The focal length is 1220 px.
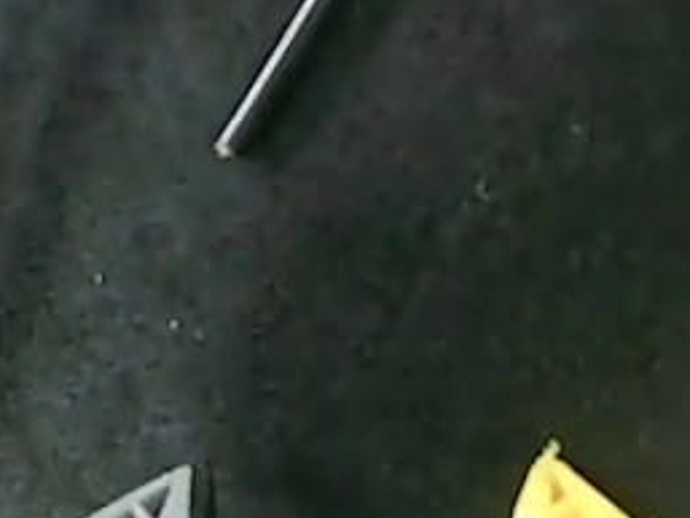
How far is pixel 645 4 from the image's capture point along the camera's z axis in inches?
4.77

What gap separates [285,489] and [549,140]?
1.80 inches

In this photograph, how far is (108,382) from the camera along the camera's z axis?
0.434 ft

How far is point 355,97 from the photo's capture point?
0.13 metres

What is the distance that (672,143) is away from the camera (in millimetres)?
122

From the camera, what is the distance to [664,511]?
125mm

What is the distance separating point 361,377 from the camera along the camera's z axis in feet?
0.42

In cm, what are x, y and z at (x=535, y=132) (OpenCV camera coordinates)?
(1.9, -1.2, 12.4)

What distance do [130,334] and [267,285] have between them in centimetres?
1.6

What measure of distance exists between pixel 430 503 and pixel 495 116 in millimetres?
41

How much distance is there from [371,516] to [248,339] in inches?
0.91

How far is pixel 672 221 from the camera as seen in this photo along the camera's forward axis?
12.2 cm

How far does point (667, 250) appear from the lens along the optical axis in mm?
123

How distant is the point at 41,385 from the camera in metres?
0.13

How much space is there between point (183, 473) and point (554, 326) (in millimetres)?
40

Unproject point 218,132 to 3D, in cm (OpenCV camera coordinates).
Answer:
(-1.3, -1.3, 12.8)

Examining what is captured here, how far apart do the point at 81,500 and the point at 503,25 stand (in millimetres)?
68

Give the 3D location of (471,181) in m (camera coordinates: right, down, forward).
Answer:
(0.013, -0.008, 0.125)
